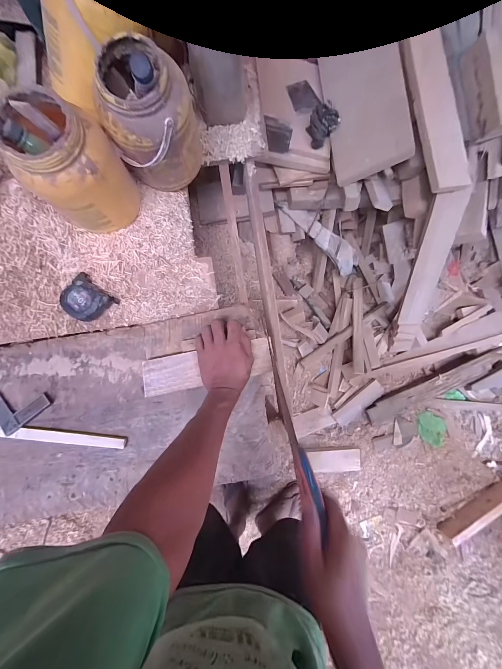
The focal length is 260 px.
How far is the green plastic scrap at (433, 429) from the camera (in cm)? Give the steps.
Edge pixels: (431, 412), (431, 446)
Physical size ≈ 15.3 cm
Size in the image = 446 - 412 = 34 px
Depth = focal length · physical size / size in the image = 260 · 15.3 / 34 = 117.0 cm
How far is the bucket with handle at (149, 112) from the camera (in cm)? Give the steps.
Edge pixels: (127, 33), (167, 192)
Physical size ≈ 30.3 cm
Size in the image = √((167 - 127)² + (192 - 33)²) = 164 px
Depth = focal length · physical size / size in the image = 260 · 30.3 / 164 = 48.0 cm
